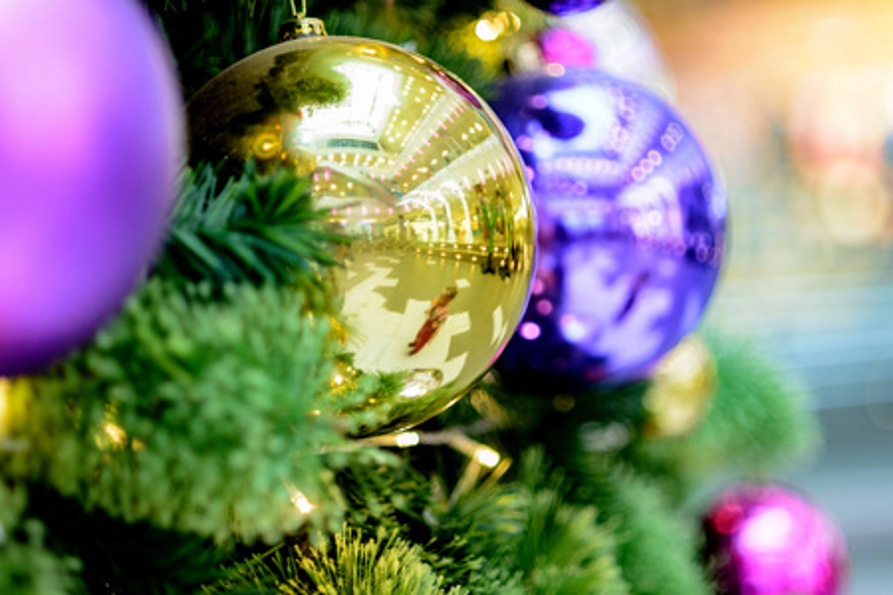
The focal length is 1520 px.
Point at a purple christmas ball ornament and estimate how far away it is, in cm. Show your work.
Position in the image: (608, 229)
Edge pixels: (604, 74), (612, 379)
Span in pixels = √((612 - 604)² + (379 - 74)²) = 305 px
True span ≈ 11.8 cm
Depth = focal length · true span / span in pixels = 1520 · 11.8 / 305 = 58.8 cm
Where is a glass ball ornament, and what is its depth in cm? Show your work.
Position in the image: (389, 203)
Edge pixels: (290, 44), (489, 365)
Span in pixels = √((489 - 290)² + (365 - 44)²) = 378 px
True span ≈ 11.3 cm
Depth = focal length · true span / span in pixels = 1520 · 11.3 / 378 = 45.4 cm
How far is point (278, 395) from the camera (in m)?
0.384
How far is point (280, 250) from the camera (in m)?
0.418
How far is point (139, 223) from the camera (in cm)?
35.8
